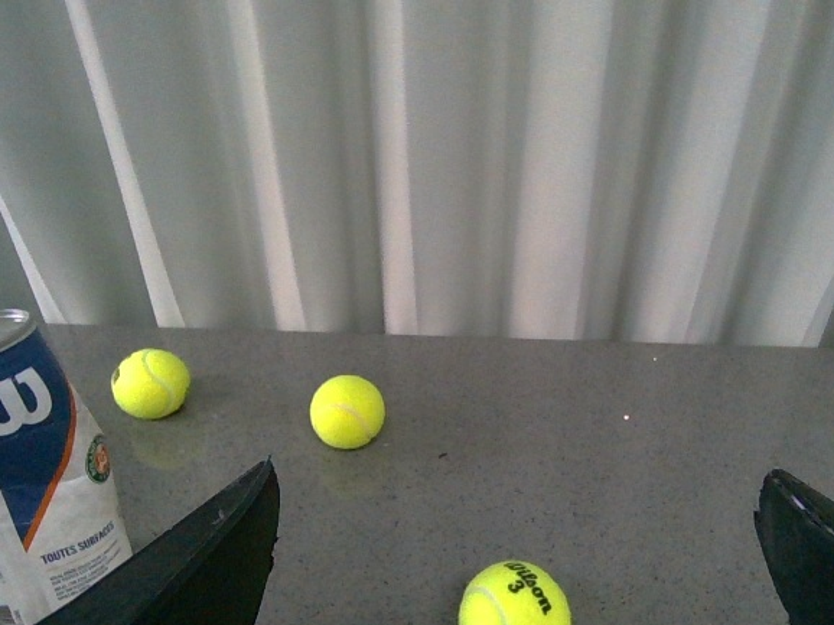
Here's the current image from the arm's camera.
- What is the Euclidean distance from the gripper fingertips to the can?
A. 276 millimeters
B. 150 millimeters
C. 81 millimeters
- A
